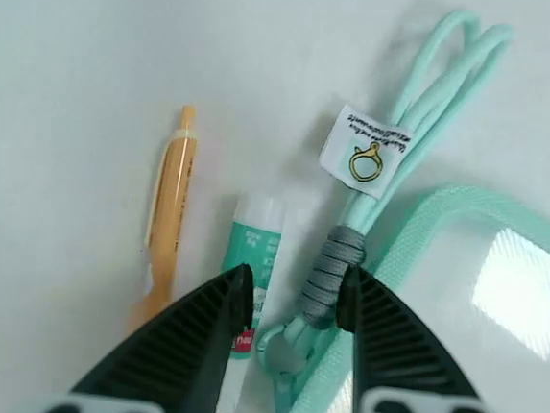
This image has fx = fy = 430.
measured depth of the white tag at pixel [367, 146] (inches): 7.4
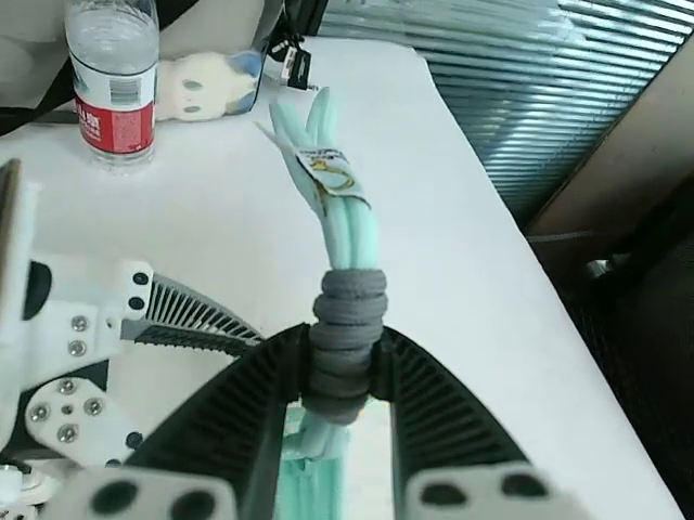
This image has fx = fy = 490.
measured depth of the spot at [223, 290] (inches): 16.9
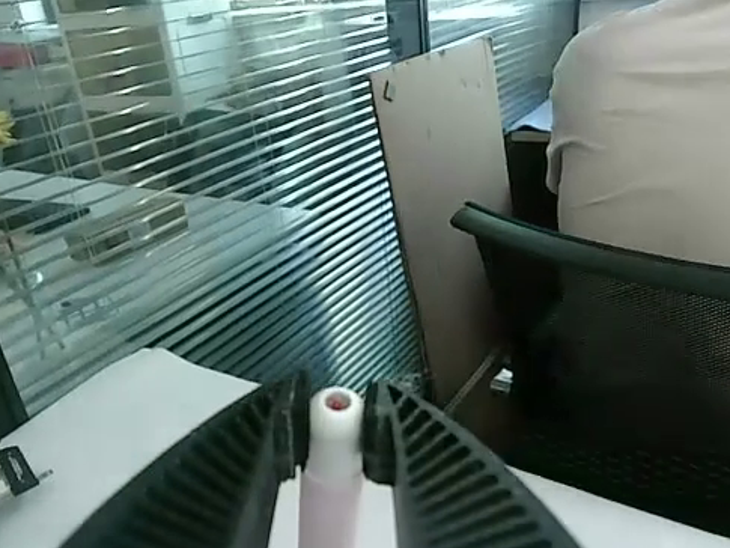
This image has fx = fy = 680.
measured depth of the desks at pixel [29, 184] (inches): 30.0
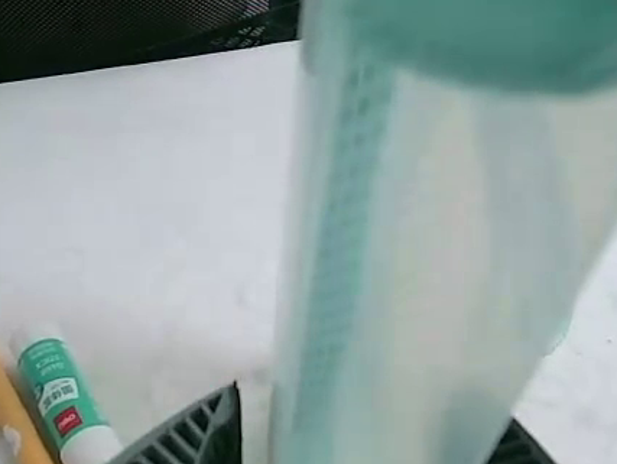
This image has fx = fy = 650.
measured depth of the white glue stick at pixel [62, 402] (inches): 9.4
